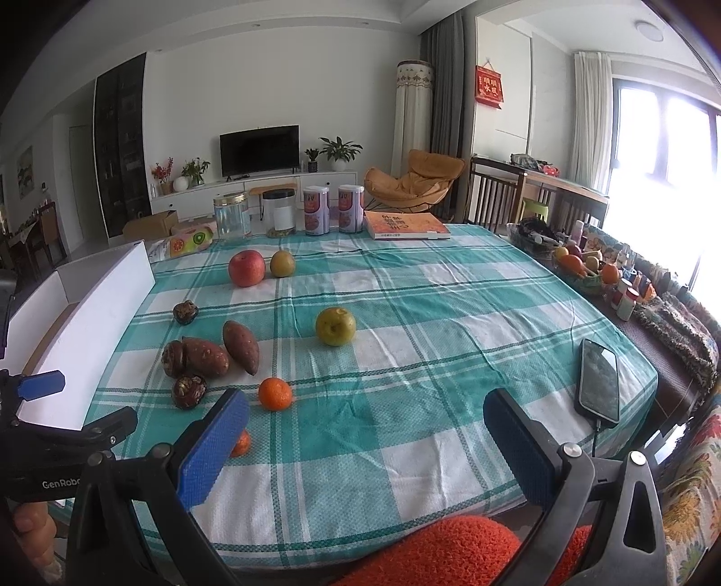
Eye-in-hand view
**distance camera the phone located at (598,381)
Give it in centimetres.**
26.9 centimetres

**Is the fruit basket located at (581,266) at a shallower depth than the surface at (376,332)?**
no

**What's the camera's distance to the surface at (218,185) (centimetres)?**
240.8 centimetres

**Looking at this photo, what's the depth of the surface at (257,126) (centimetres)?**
230.6 centimetres

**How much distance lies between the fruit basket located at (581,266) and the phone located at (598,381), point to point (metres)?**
0.524 metres

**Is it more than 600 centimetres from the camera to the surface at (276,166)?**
no

